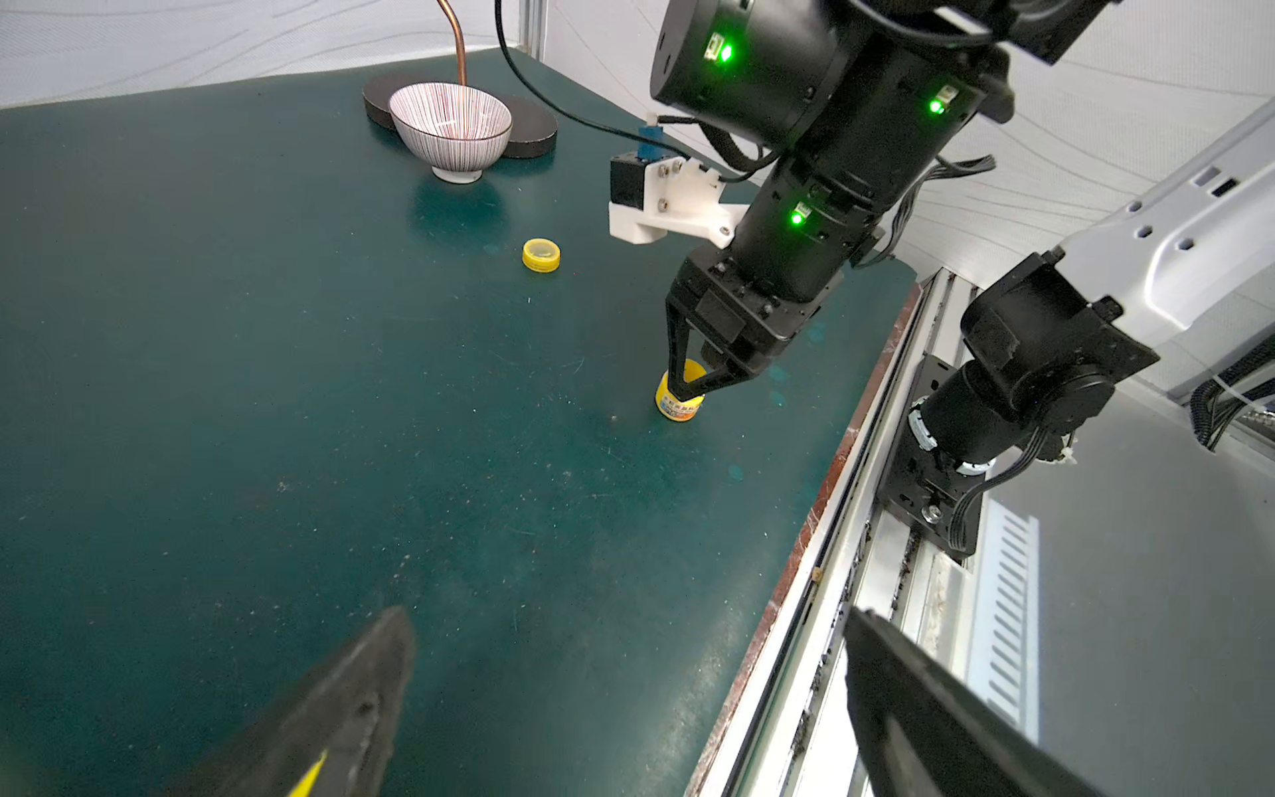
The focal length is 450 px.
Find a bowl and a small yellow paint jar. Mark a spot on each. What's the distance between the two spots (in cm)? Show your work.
Bowl: pixel (453, 123), depth ≈ 46.5 cm
Small yellow paint jar: pixel (679, 410), depth ≈ 32.3 cm
Offset in the image plane ≈ 35.0 cm
Depth offset = 46.5 − 32.3 = 14.2 cm
Distance = √(offset in the image plane² + depth offset²) = √(35.0² + 14.2²) = 37.8 cm
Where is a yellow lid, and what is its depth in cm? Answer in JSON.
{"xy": [542, 256], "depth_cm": 40.0}
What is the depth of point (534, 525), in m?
0.262
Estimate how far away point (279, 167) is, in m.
0.411
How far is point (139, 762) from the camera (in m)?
0.173
